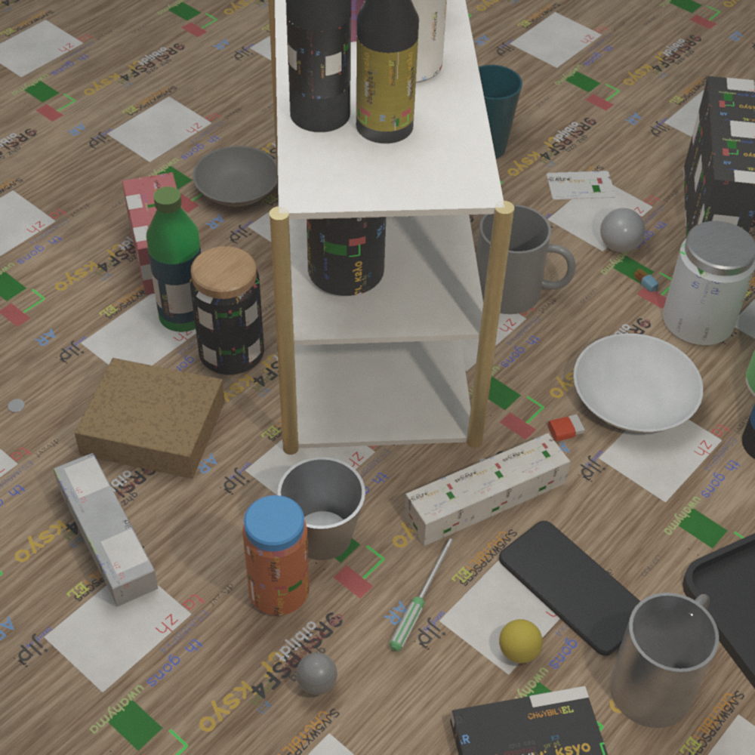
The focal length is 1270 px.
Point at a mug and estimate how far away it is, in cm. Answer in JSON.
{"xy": [670, 644], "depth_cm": 124.5}
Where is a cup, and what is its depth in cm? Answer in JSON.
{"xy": [325, 503], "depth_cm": 136.1}
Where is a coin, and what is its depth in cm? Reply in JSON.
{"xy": [16, 405], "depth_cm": 145.7}
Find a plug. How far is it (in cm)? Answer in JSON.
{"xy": [646, 280], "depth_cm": 159.6}
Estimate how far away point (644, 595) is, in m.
1.31
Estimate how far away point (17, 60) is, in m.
1.89
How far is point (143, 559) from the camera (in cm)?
128.7
